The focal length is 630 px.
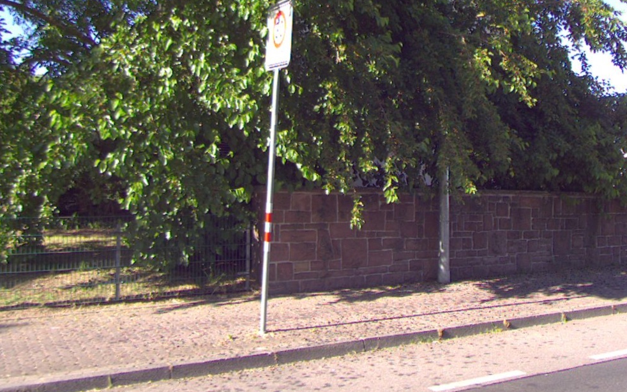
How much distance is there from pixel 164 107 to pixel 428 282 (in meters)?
4.53

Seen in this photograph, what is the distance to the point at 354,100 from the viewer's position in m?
8.34

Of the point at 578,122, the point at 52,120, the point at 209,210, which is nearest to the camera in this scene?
the point at 52,120

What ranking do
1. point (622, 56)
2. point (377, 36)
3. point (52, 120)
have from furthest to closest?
point (622, 56)
point (377, 36)
point (52, 120)

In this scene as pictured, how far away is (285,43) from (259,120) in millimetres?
1196

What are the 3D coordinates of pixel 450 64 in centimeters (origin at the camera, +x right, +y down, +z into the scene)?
(193, -178, 872)

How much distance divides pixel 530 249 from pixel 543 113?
2.40 meters

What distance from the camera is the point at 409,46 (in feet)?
27.7

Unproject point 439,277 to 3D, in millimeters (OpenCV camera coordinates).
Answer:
(1981, 1223, 9815)

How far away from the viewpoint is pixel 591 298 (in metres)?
8.43

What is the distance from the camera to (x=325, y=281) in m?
9.24

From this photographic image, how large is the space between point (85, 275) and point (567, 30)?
814cm

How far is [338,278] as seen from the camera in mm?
9357

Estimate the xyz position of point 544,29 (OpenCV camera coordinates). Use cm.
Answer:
(378, -262, 1005)

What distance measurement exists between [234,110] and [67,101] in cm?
180

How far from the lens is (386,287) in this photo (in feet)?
29.8

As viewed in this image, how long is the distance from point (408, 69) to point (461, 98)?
2.86 feet

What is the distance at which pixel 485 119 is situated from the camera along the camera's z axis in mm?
8909

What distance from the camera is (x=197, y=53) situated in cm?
705

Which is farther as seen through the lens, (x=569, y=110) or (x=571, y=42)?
(x=569, y=110)

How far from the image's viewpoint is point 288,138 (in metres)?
8.07

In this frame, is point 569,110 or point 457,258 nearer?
point 457,258

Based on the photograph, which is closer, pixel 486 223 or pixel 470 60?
pixel 470 60
